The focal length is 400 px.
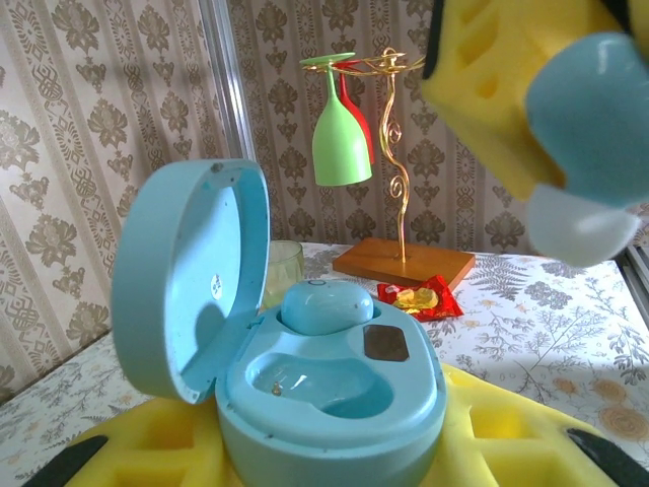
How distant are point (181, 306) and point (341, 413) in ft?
0.108

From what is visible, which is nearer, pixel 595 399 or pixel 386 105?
pixel 595 399

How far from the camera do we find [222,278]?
9.0cm

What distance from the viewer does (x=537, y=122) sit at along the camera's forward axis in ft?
0.172

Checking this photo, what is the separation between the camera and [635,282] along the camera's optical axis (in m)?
0.564

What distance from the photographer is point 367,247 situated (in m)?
0.735

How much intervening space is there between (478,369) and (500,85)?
429 millimetres

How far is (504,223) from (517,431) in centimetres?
71.2

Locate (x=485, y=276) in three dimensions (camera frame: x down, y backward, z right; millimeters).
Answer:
(51, -617, 246)

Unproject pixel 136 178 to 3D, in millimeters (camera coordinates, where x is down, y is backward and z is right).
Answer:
(-110, -653, -318)

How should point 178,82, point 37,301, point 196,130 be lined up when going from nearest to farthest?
point 37,301 → point 178,82 → point 196,130

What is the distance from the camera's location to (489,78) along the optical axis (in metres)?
0.065

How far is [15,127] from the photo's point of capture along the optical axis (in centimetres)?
49.0

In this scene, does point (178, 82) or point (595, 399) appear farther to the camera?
point (178, 82)

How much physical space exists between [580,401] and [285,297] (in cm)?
40.9

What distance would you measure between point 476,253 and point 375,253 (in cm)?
17.6

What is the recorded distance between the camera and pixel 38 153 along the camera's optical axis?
1.689 feet

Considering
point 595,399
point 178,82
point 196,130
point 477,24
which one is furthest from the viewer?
point 196,130

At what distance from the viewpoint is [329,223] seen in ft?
2.860

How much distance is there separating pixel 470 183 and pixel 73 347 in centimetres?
69.2

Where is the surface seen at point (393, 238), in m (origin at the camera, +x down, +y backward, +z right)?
(-0.011, -0.818, 0.136)

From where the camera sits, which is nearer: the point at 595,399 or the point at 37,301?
the point at 595,399

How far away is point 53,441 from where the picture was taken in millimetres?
412
